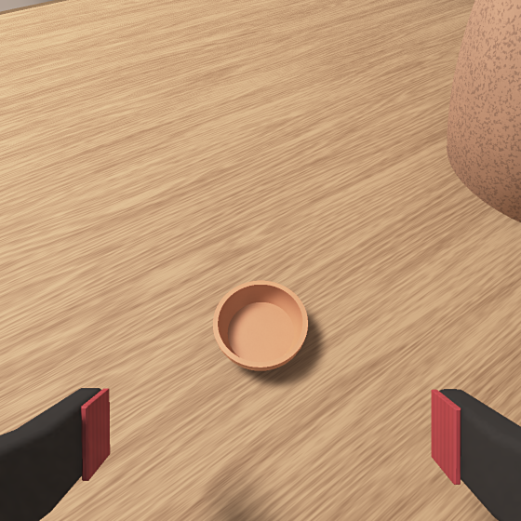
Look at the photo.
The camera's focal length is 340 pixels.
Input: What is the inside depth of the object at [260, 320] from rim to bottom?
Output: 0.6 inches
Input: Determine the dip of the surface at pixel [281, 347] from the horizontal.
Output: 0°
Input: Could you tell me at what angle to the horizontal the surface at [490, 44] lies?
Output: 85°
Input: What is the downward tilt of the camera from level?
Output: 54°
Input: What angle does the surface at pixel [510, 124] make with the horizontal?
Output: 79°
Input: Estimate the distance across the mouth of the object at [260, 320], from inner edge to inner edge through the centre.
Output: 1.9 inches
